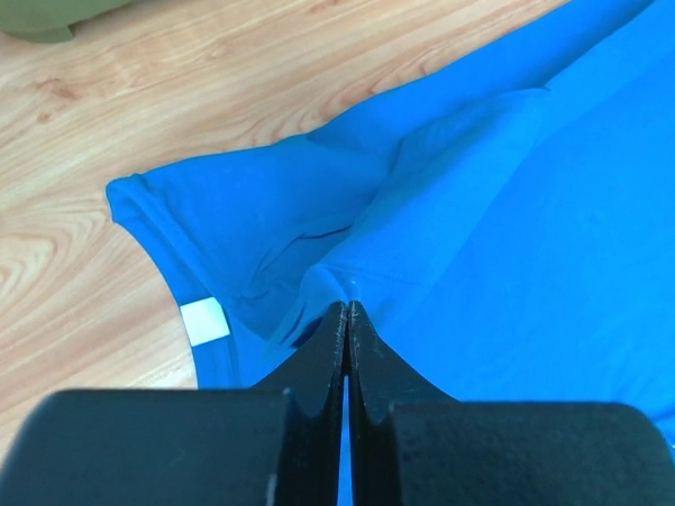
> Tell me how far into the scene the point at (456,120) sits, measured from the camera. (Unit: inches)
Approx. 11.0 in
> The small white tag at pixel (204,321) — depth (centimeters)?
Approx. 27.5 cm
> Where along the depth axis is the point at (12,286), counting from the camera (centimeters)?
Approx. 26.9 cm
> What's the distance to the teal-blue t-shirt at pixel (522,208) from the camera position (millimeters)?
Approx. 302 mm
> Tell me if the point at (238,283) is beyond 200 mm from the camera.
Yes
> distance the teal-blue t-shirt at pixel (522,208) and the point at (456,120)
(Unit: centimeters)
Approx. 7.8 cm
